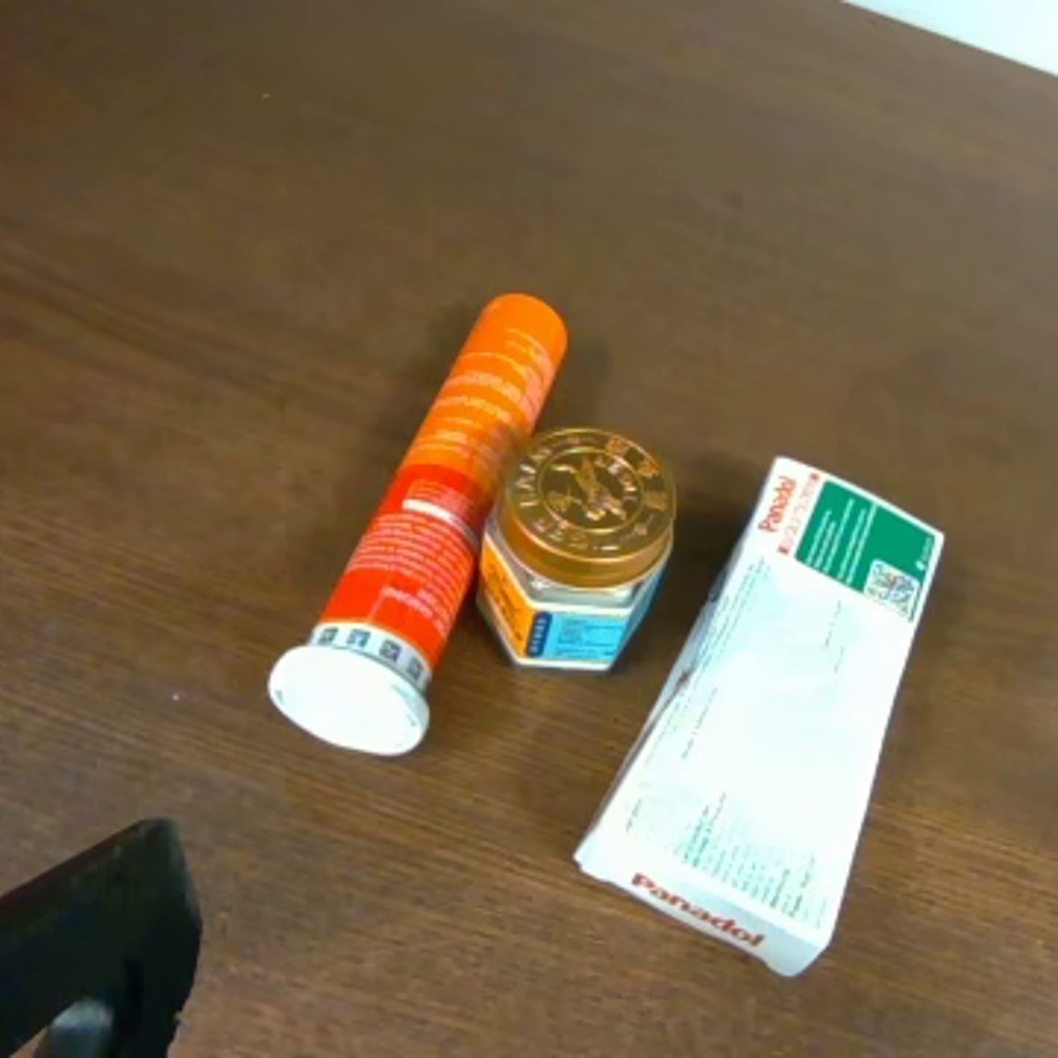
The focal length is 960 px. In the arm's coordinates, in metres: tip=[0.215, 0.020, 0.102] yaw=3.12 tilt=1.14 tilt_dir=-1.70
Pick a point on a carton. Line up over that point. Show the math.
Carton: pixel (730, 821)
Spot straight below the gripper: below the picture
Gap right in the picture ~ 0.035 m
Gap up in the picture ~ 0.043 m
Picture right, in the arm's axes = (cos(yaw), sin(yaw)) = (cos(3.12), sin(3.12)) = (-1.000, 0.022)
Picture up, in the arm's axes = (-sin(yaw), cos(yaw)) = (-0.022, -1.000)
Move = gap right * picture right + gap up * picture up = 0.035 * (-1.000, 0.022) + 0.043 * (-0.022, -1.000) = (-0.036, -0.042) m
New position = tip + move = (0.215, 0.020) + (-0.036, -0.042) = (0.179, -0.022) m
Length of the move = sqrt((-0.036)**2 + (-0.042)**2) = 0.055 m
Lined up before the move (within 0.02 m)? 0.055 >= 0.02, so no
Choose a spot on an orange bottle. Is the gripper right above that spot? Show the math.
Orange bottle: pixel (351, 677)
Spot straight below the gripper: below the picture
Gap right in the picture ~ -0.045 m
Gap up in the picture ~ 0.066 m
Picture right, in the arm's axes = (cos(yaw), sin(yaw)) = (cos(3.12), sin(3.12)) = (-1.000, 0.022)
Picture up, in the arm's axes = (-sin(yaw), cos(yaw)) = (-0.022, -1.000)
Move = gap right * picture right + gap up * picture up = -0.045 * (-1.000, 0.022) + 0.066 * (-0.022, -1.000) = (0.044, -0.067) m
New position = tip + move = (0.215, 0.020) + (0.044, -0.067) = (0.259, -0.047) m
Length of the move = sqrt(0.044**2 + (-0.067)**2) = 0.080 m
Lined up (within 0.02 m)? 0.080 >= 0.02, so no
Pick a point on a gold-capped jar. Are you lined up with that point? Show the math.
Gold-capped jar: pixel (580, 530)
Spot straight below the gripper: below the picture
Gap right in the picture ~ -0.003 m
Gap up in the picture ~ 0.095 m
Picture right, in the arm's axes = (cos(yaw), sin(yaw)) = (cos(3.12), sin(3.12)) = (-1.000, 0.022)
Picture up, in the arm's axes = (-sin(yaw), cos(yaw)) = (-0.022, -1.000)
Move = gap right * picture right + gap up * picture up = -0.003 * (-1.000, 0.022) + 0.095 * (-0.022, -1.000) = (0.001, -0.095) m
New position = tip + move = (0.215, 0.020) + (0.001, -0.095) = (0.216, -0.075) m
Length of the move = sqrt(0.001**2 + (-0.095)**2) = 0.095 m
Lined up (within 0.02 m)? 0.095 >= 0.02, so no
